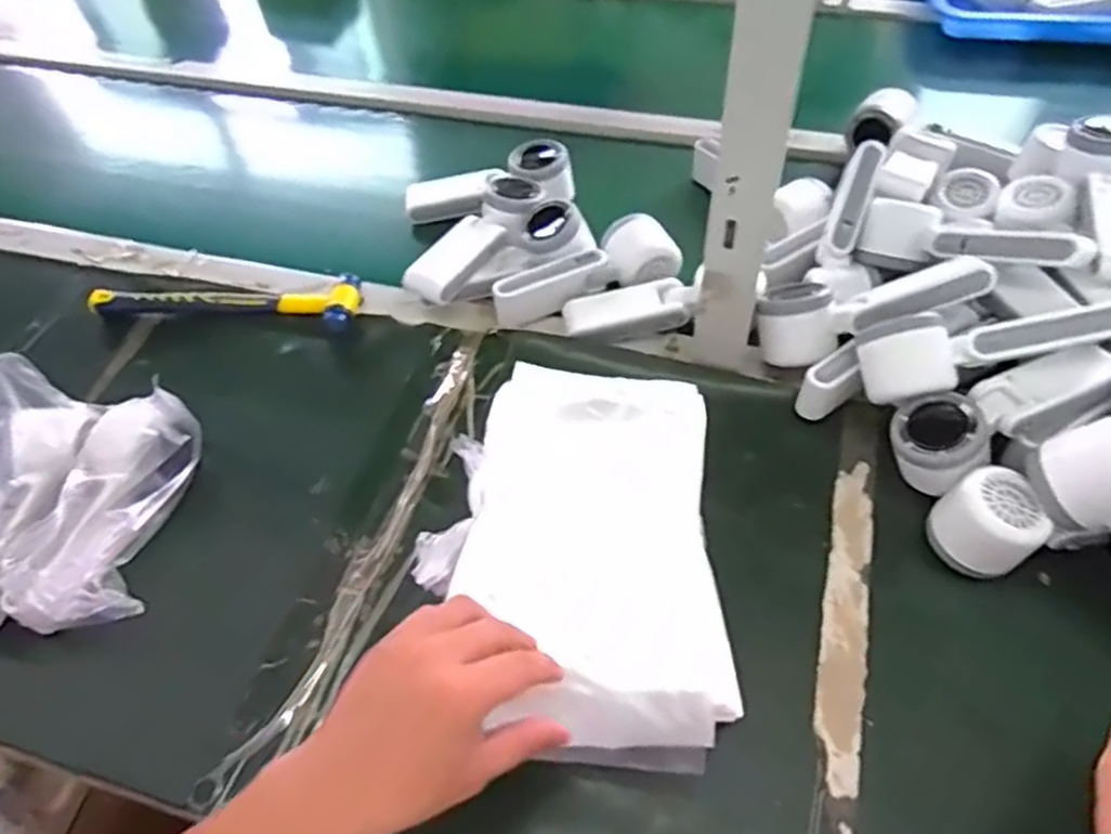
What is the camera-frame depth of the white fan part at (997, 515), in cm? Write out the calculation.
Opposite edges: (938, 557), (1029, 484)
Real size parallel to the image plane: about 7.6 cm
Size in the image = sqrt((1029 - 938)^2 + (557 - 484)^2) = 117 px
Focal length: about 780 px
Depth = focal length * real size / size in the image = 780 * 7.6 / 117 = 50.7 cm
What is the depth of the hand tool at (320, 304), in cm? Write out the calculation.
Opposite edges: (92, 311), (362, 299)
Real size parallel to the image plane: about 24.4 cm
Size in the image = sqrt((362 - 92)^2 + (311 - 299)^2) = 270 px
Depth = focal length * real size / size in the image = 780 * 24.4 / 270 = 70.5 cm
